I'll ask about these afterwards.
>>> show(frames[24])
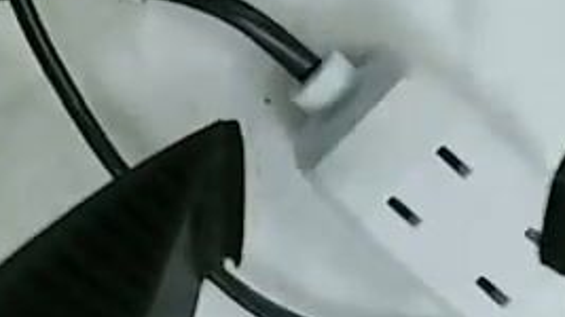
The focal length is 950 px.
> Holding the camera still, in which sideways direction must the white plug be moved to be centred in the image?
left
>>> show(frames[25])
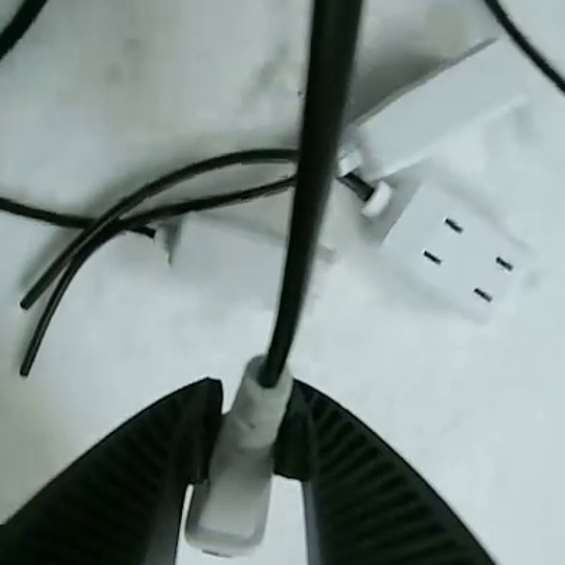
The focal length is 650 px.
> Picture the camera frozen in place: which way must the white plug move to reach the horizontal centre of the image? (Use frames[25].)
left
